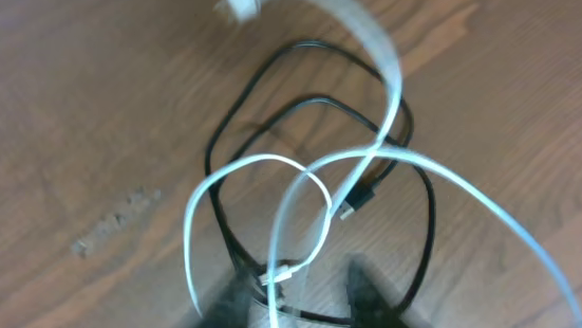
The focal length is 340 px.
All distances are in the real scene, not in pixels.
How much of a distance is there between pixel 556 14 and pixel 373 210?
23.0cm

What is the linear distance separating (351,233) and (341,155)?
64 millimetres

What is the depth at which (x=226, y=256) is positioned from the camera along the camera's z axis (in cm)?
27.2

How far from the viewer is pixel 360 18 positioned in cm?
28.3

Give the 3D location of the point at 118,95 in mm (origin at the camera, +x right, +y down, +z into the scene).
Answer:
(-136, -54, 272)

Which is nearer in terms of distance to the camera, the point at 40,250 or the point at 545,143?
the point at 40,250

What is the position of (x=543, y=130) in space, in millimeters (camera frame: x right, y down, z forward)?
(213, -28, 286)

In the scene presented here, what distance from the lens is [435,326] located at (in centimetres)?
27.7

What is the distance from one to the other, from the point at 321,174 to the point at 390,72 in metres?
0.101

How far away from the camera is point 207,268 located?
10.66 inches

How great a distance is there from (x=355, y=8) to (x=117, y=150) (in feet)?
0.733

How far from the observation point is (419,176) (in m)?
0.280

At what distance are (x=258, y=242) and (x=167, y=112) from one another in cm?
12.6

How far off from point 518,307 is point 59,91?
1.351 ft

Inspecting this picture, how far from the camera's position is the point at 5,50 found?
26.9 cm

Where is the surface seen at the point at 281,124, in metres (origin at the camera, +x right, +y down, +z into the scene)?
(-0.008, -0.032, 0.277)

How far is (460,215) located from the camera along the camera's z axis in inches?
11.05

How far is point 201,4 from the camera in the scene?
0.910 feet

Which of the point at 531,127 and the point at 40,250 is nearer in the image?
the point at 40,250

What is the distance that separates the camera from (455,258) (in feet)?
0.916
